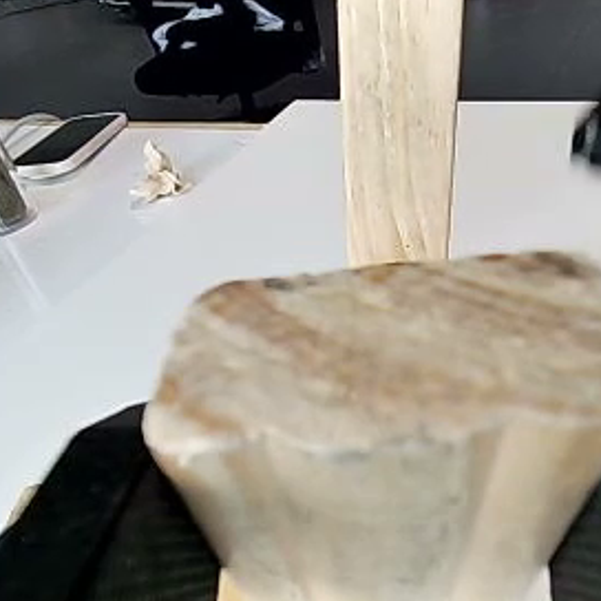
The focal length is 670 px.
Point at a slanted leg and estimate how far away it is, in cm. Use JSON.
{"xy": [396, 465], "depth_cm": 6.2}
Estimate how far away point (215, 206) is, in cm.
58.5
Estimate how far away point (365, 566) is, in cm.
7.5
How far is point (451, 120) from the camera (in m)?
0.148
